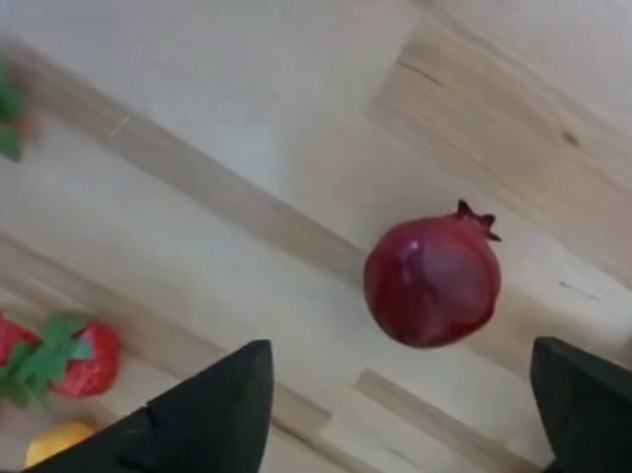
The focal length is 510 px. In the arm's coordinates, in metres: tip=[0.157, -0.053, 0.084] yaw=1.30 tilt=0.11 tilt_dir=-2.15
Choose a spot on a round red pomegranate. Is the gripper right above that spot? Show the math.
Round red pomegranate: pixel (429, 274)
Where the gripper would land: (419, 286)
Error right in the image ≈ 0.003 m
Error up in the image ≈ 0.004 m
Image right, in the arm's axes = (cos(yaw), sin(yaw)) = (cos(1.30), sin(1.30)) = (0.267, 0.964)
Image up, in the arm's axes = (-sin(yaw), cos(yaw)) = (-0.964, 0.267)
Move = error right × image right + error up × image up = 0.003 × (0.267, 0.964) + 0.004 × (-0.964, 0.267) = (-0.003, 0.004) m
New position = tip + move = (0.157, -0.053) + (-0.003, 0.004) = (0.154, -0.049) m
Distance to move = √((-0.003)² + 0.004²) = 0.005 m
Lined up (within 0.02 m)? 0.005 < 0.02, so yes
